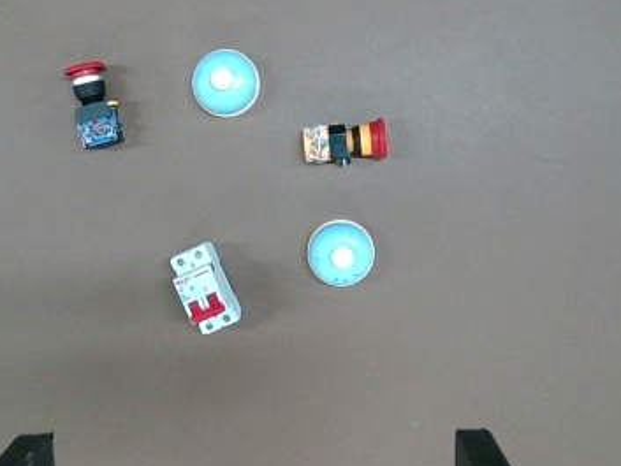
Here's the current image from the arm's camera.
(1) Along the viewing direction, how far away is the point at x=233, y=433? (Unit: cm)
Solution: 68
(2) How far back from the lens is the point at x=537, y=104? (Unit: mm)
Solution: 650
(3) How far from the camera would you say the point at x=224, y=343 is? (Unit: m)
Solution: 0.67
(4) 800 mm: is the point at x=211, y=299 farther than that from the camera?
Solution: no
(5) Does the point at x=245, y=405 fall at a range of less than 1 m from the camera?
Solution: yes
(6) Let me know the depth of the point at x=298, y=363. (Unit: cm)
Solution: 67
